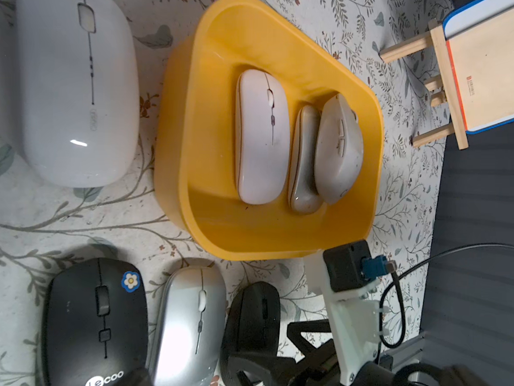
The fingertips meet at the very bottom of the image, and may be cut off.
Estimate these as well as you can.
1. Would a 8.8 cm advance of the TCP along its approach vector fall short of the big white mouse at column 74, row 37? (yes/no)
yes
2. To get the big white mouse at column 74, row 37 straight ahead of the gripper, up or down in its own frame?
up
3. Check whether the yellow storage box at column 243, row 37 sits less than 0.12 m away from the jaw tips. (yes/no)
no
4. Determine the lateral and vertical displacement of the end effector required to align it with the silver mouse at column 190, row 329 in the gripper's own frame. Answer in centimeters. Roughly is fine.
8 cm left, 9 cm down
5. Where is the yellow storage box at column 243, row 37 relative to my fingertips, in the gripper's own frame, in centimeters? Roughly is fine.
4 cm left, 10 cm up, 20 cm forward
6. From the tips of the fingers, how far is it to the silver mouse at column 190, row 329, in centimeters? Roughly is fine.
about 16 cm
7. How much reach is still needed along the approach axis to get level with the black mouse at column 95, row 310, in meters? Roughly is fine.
about 0.07 m
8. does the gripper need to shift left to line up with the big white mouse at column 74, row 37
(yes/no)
yes
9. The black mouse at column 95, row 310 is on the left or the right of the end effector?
left
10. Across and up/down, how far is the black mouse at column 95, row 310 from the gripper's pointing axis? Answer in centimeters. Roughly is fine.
12 cm left, 4 cm down
